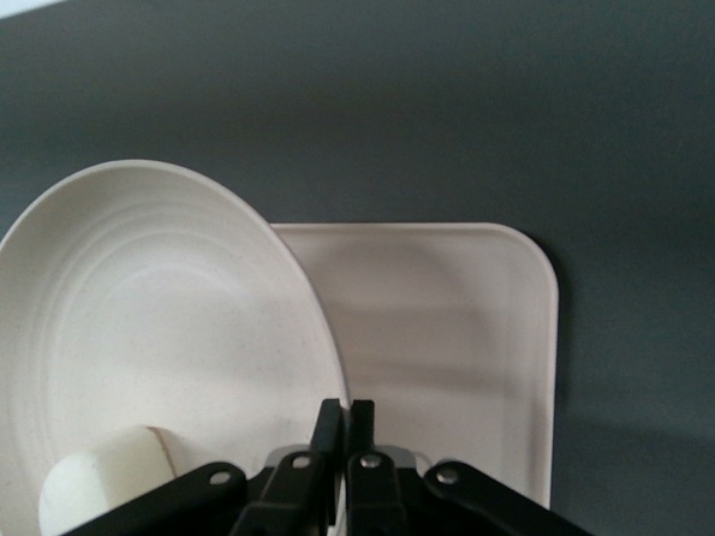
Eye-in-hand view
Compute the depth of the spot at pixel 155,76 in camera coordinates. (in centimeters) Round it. Maybe 33 cm.
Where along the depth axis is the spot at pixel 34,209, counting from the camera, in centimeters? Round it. The spot at pixel 34,209 sits about 18 cm away.
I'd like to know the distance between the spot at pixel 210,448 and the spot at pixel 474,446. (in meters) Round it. 0.13 m or so.
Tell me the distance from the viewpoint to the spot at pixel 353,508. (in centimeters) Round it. It's about 9 cm away.
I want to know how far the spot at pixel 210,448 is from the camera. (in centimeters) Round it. Around 20 cm.
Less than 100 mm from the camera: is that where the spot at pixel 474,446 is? No
